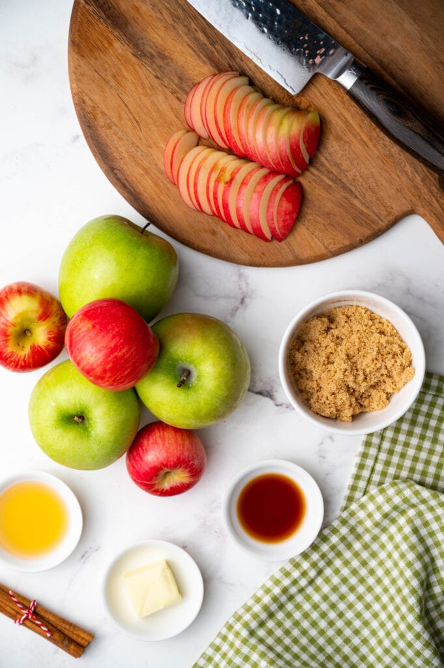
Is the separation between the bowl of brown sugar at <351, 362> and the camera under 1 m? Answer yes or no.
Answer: Yes
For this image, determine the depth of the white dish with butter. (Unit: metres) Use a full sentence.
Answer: The range from the camera to the white dish with butter is 0.755 m.
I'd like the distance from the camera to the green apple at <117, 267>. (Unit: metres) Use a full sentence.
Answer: From the viewpoint of this photo, the green apple at <117, 267> is 0.670 m away.
